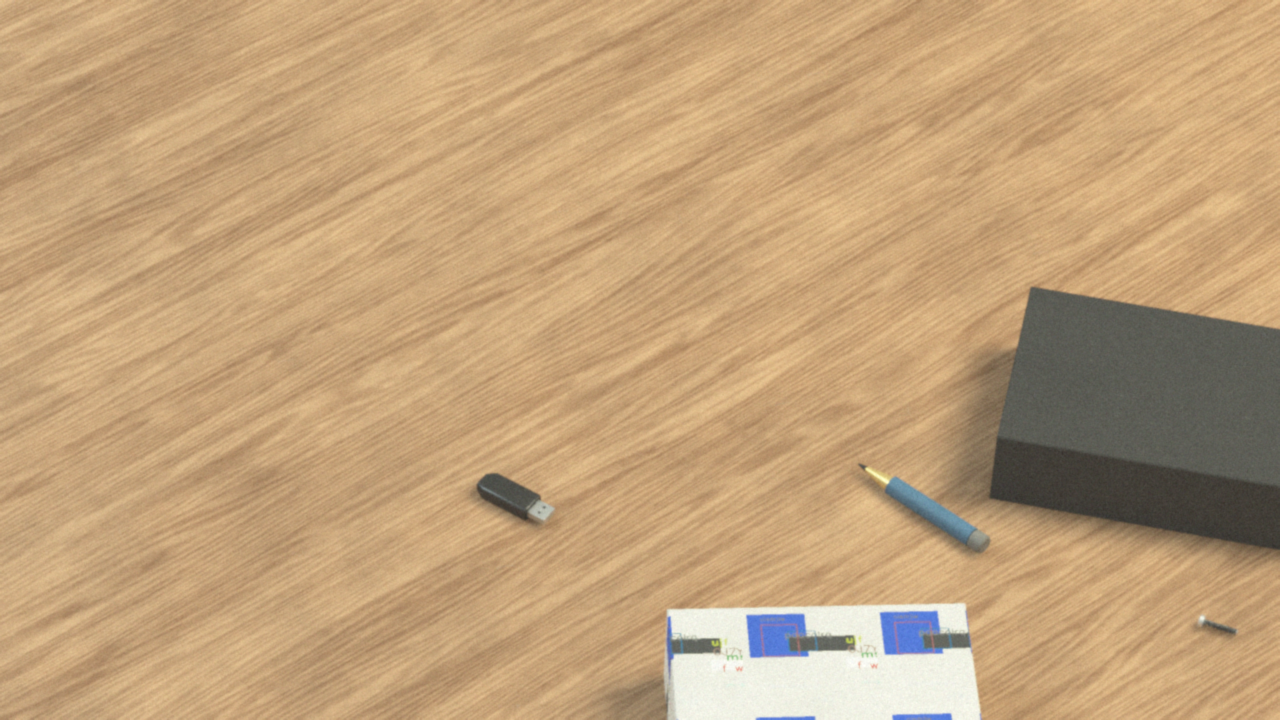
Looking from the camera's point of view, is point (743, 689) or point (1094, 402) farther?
point (1094, 402)

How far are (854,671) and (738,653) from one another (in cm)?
6.6

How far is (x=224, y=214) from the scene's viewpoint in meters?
2.795

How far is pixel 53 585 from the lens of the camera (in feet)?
8.428

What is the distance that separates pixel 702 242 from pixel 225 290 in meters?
0.304

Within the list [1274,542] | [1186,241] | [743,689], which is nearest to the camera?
[743,689]

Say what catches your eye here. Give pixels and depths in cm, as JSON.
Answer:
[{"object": "marker", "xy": [930, 510], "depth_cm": 261.7}]

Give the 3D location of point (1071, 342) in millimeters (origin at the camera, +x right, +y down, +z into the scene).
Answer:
(261, -11, 2658)

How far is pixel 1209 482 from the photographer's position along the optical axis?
8.493ft

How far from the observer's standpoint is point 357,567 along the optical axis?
2586 mm

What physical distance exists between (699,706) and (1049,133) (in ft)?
1.959

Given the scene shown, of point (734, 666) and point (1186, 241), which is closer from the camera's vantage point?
point (734, 666)

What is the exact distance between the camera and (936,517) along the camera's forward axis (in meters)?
2.614

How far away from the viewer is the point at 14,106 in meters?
2.862

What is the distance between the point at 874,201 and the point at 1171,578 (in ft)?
1.183

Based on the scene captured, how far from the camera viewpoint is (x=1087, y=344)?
2.657m

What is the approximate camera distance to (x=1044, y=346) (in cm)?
265.5

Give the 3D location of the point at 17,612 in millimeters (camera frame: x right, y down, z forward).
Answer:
(-362, 147, 2553)
